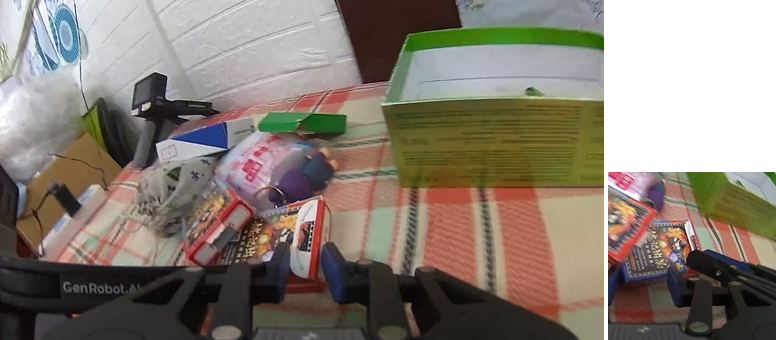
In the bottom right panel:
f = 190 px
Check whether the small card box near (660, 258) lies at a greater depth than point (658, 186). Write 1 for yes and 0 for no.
0
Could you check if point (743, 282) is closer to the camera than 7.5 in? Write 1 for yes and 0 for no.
1
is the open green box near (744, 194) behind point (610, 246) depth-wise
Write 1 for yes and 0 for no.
1
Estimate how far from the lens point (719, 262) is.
Roughly 5.8 in from the viewpoint.
